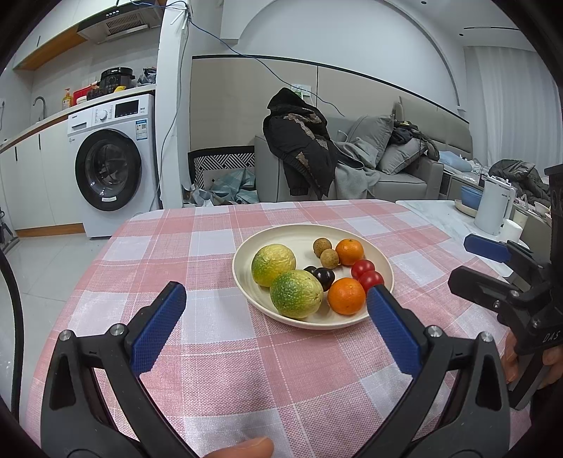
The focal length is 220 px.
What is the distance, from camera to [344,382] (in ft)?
0.443

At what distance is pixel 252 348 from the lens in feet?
0.556

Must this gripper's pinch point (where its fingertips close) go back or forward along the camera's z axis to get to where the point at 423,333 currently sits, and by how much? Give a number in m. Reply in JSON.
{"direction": "back", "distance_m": 0.070}

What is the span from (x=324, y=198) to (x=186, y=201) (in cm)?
78.6

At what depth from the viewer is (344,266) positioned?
0.918ft

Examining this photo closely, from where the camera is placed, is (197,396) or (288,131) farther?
(288,131)

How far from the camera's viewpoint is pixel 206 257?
0.293 m

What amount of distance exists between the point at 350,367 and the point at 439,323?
127mm

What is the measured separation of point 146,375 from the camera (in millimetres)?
124

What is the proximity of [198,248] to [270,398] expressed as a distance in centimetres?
24.0

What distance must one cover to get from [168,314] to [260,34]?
1942mm

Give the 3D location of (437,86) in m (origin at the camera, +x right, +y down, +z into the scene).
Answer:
(2.038, -1.676, 1.735)

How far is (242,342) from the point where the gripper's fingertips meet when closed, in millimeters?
94

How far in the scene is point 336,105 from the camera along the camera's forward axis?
5.343 feet

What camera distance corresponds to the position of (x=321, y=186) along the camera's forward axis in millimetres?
1000

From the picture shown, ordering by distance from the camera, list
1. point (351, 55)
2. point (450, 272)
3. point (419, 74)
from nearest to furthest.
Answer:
point (450, 272), point (351, 55), point (419, 74)

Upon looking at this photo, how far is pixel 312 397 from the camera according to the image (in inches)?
4.89

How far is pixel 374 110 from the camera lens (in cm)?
171.2

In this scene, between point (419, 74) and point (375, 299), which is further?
point (419, 74)

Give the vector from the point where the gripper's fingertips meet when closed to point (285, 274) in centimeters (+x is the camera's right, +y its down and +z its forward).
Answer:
(1.0, 1.5, 6.7)

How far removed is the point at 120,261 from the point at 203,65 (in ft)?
5.363

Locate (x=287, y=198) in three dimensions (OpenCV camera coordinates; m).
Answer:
(0.060, -0.108, 1.043)

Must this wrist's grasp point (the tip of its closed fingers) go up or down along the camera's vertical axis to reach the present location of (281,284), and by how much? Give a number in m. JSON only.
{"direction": "down", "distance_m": 0.023}

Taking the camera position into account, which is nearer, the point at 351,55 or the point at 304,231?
the point at 304,231

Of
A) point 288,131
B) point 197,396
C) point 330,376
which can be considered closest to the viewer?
point 197,396

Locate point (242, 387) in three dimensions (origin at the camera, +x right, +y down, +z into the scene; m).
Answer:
(-0.025, 0.132, 0.132)

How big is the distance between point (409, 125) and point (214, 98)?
59.42 inches
